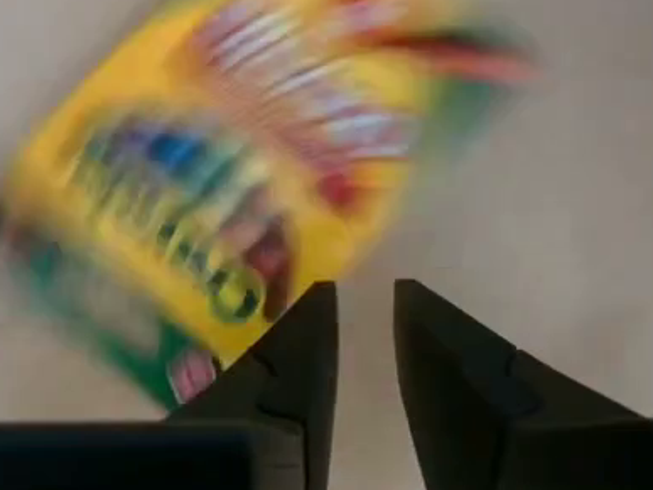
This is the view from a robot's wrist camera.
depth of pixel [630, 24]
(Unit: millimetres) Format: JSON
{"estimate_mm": 143}
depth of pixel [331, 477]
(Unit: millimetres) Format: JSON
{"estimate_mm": 128}
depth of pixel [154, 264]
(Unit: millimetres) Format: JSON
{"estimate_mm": 127}
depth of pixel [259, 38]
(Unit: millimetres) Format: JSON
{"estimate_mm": 133}
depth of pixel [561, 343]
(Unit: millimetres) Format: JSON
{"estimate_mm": 134}
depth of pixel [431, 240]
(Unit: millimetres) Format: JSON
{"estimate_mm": 134}
